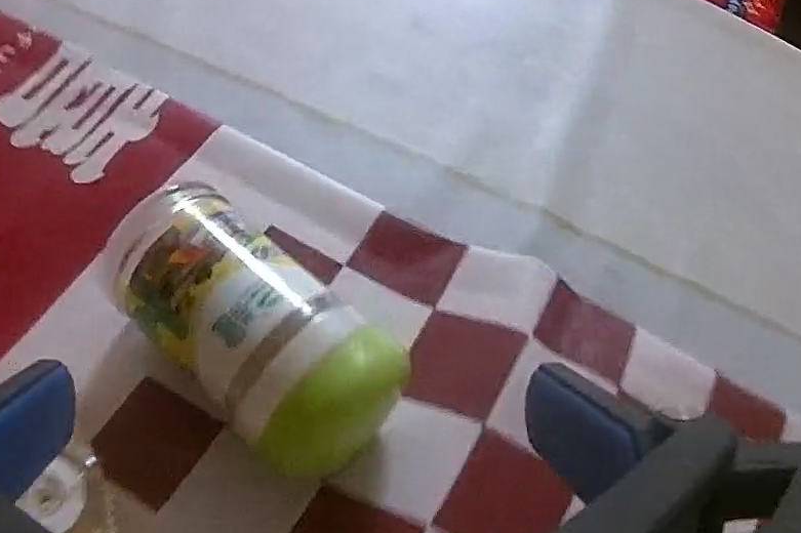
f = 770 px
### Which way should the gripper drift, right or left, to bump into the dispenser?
left

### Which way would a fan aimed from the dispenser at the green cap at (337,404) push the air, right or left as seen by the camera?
right

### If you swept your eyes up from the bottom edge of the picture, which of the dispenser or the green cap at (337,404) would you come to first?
the dispenser

